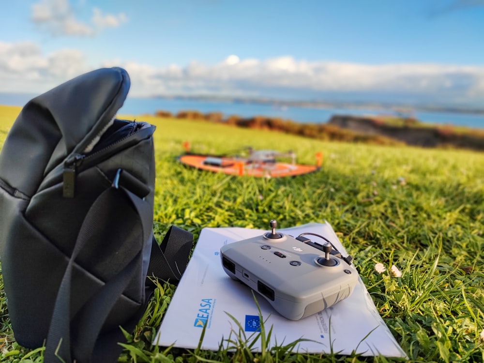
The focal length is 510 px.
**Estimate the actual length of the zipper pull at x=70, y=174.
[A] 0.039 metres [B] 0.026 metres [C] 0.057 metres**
A

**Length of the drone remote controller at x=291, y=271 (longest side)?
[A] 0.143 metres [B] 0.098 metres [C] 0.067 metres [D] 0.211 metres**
A

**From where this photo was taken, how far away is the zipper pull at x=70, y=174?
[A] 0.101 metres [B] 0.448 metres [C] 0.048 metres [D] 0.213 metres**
B

